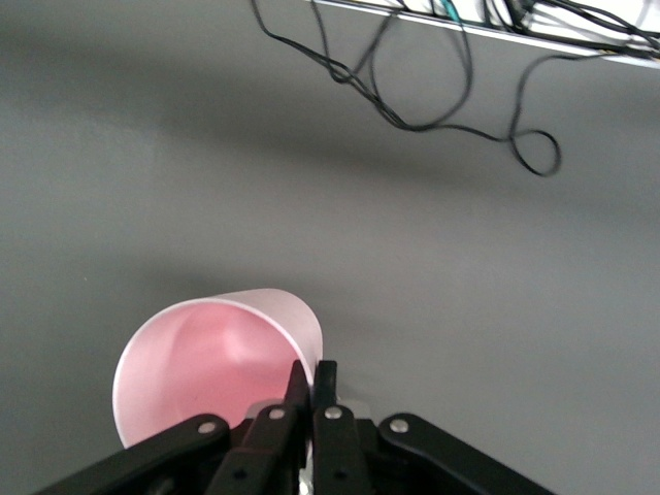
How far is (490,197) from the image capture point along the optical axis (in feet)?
1.687

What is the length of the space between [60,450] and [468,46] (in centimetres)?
78.0

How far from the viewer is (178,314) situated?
0.162 m

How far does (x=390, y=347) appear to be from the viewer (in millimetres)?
536

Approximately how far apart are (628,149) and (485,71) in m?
0.209

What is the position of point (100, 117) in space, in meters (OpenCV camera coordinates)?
(-0.303, -0.172, 0.515)

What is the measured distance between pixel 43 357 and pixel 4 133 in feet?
1.002

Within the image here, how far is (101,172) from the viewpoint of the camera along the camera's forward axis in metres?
0.522

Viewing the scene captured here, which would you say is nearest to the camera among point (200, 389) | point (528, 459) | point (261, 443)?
point (261, 443)

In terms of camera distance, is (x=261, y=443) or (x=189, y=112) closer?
(x=261, y=443)

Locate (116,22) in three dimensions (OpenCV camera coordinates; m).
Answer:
(-0.276, -0.289, 0.503)

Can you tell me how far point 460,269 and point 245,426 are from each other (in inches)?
17.62

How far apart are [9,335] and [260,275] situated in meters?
0.362

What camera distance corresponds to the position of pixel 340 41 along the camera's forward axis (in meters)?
0.500

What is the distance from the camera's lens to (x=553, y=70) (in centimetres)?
49.7

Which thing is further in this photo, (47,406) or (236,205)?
(47,406)

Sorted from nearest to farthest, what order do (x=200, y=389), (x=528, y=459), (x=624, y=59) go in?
(x=200, y=389) → (x=624, y=59) → (x=528, y=459)

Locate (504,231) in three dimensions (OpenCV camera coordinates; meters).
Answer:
(0.223, -0.023, 0.518)

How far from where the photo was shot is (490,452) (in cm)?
54.8

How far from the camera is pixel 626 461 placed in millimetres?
545

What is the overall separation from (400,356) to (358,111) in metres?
0.326

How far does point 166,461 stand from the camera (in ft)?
0.324
